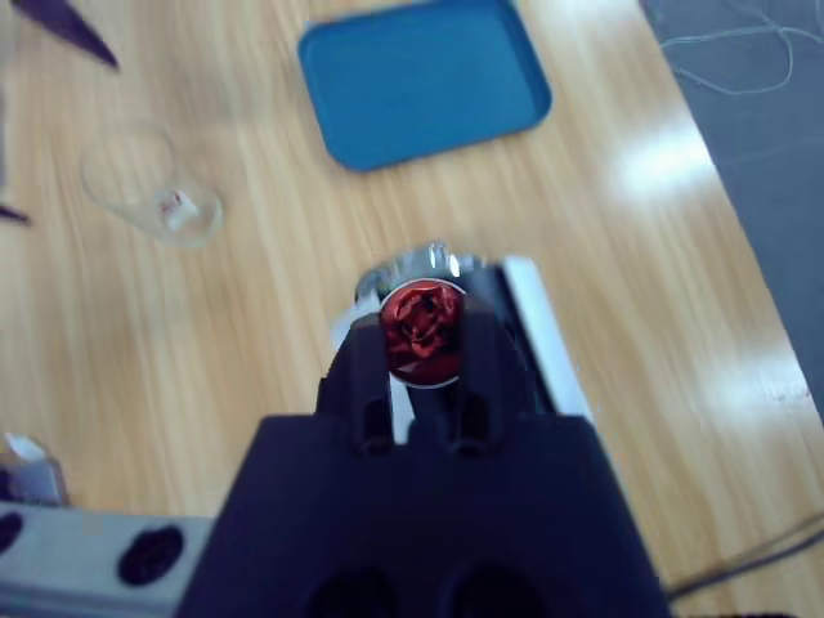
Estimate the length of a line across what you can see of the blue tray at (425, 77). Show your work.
Real size ≈ 24.4 cm
Edge pixels: (313, 104), (532, 48)
Apparent size = √((532 − 313)² + (104 − 48)²) = 226 px
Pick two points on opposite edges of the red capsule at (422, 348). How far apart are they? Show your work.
Real size ≈ 3.2 cm
Edge pixels: (422, 280), (422, 386)
Apparent size = 386 − 280 = 106 px
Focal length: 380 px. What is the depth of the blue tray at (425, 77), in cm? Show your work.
Distance = focal length × real size ÷ apparent size = 380 × 24.4 ÷ 226 = 41.0 cm
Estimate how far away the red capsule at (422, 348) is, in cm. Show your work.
Distance = focal length × real size ÷ apparent size = 380 × 3.2 ÷ 106 = 11.5 cm
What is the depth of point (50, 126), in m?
0.369
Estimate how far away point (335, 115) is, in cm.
39.0
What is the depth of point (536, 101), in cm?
40.7
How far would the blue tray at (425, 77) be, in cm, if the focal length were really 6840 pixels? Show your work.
Distance = focal length × real size ÷ apparent size = 6840 × 24.4 ÷ 226 = 738.5 cm
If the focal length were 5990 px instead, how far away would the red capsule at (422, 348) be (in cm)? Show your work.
Distance = focal length × real size ÷ apparent size = 5990 × 3.2 ÷ 106 = 180.8 cm
